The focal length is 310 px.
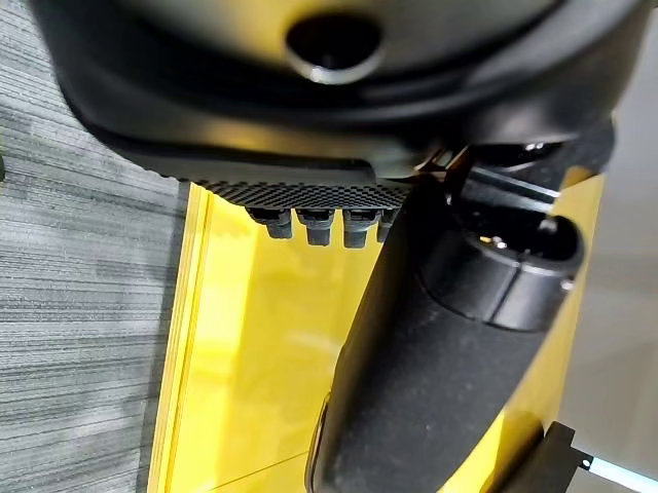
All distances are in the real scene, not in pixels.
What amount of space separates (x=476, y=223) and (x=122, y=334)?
681 mm

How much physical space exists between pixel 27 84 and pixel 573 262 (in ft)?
2.236

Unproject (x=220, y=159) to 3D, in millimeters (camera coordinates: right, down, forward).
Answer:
(-26, -20, 63)

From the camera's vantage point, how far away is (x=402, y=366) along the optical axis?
74 mm

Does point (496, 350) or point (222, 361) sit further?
point (222, 361)

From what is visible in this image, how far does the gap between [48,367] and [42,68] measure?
1.514 ft

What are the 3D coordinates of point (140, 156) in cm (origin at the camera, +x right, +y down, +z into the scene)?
(-4.1, -2.1, 6.2)

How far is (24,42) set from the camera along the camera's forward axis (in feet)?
1.398

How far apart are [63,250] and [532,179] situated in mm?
652

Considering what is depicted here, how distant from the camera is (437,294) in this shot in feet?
0.215

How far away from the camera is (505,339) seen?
66mm

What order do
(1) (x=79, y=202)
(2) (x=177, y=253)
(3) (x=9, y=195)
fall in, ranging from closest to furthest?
(3) (x=9, y=195), (1) (x=79, y=202), (2) (x=177, y=253)

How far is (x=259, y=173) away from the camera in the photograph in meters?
0.069

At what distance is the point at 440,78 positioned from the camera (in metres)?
0.046

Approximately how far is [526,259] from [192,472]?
0.614 meters

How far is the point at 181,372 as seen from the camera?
0.463m

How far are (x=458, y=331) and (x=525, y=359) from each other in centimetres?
1.7

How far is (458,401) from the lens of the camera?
75 millimetres

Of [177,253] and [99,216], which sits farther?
[177,253]

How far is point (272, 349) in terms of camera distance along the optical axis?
1.854 feet

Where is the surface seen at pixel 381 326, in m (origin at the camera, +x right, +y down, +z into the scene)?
(0.009, 0.016, 0.075)

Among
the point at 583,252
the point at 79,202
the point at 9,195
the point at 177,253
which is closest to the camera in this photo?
the point at 583,252

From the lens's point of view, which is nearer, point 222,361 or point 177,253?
point 222,361
